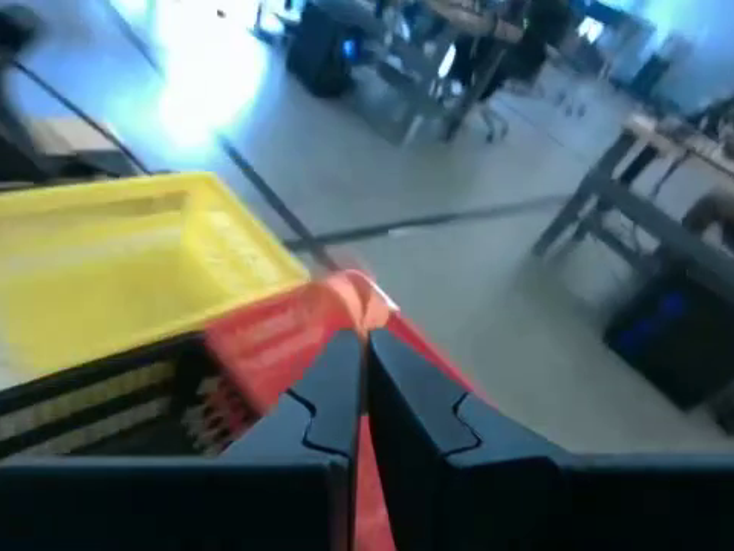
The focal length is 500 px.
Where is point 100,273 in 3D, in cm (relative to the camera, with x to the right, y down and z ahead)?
(-15.9, -0.1, 28.3)

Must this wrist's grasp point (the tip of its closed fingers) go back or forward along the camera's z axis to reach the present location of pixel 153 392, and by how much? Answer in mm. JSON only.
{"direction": "forward", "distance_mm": 114}

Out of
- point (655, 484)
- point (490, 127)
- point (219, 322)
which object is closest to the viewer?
point (655, 484)

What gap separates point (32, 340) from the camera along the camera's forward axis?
0.24 m

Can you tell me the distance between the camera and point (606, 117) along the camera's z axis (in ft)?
16.19

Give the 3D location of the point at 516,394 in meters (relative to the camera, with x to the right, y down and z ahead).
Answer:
(0.580, 0.465, 2.010)

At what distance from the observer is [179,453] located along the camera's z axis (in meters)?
0.23

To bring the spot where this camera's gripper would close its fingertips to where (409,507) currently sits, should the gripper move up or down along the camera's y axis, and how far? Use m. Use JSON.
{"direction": "down", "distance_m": 0.017}

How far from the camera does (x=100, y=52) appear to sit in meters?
2.60

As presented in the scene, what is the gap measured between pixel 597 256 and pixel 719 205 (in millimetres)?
685

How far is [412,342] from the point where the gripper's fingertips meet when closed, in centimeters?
18.2

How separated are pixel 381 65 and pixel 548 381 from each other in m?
2.23

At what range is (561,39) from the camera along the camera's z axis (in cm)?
413.4

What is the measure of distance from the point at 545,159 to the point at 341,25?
2.01 m

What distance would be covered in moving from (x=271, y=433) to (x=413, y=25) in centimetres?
354.9

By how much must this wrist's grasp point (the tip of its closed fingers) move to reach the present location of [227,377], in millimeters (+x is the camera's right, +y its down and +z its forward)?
(-65, 29, 115)

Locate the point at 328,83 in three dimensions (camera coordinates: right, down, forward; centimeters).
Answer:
(-26.2, -126.8, 326.8)

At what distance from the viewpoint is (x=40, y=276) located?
0.856 feet

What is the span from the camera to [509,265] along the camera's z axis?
275.0 centimetres

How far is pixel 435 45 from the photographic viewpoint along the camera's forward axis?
3161 millimetres

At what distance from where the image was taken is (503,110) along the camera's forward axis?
4.62 meters

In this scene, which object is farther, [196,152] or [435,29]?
[435,29]

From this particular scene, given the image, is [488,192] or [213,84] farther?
[488,192]

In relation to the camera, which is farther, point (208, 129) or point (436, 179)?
point (436, 179)

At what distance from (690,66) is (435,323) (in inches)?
149.39

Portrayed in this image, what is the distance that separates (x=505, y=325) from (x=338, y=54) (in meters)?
1.99

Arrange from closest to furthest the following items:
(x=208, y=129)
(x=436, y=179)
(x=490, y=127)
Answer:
(x=208, y=129)
(x=436, y=179)
(x=490, y=127)
